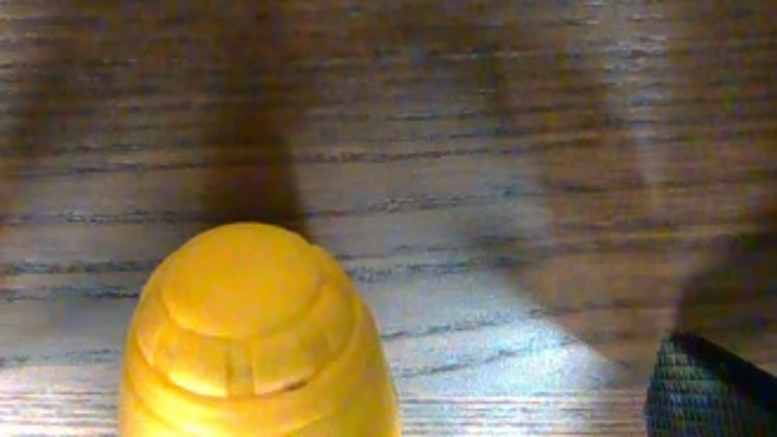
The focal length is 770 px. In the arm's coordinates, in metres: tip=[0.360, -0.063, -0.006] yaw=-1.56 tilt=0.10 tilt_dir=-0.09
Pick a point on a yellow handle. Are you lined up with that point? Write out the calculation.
Yellow handle: at (251, 355)
Where the gripper would land: (286, 353)
Gap right in the picture: about -0.004 m
Gap up in the picture: about 0.021 m
Picture right, in the arm's axes = (cos(yaw), sin(yaw)) = (cos(-1.56), sin(-1.56)) = (0.011, -1.000)
Picture up, in the arm's axes = (-sin(yaw), cos(yaw)) = (1.000, 0.011)
Move = gap right * picture right + gap up * picture up = -0.004 * (0.011, -1.000) + 0.021 * (1.000, 0.011) = (0.021, 0.004) m
Target = tip + move = (0.360, -0.063) + (0.021, 0.004) = (0.381, -0.059) m
Length of the move = sqrt(0.021^2 + 0.004^2) = 0.021 m
Lined up (within 0.02 m)? 0.021 >= 0.02, so no
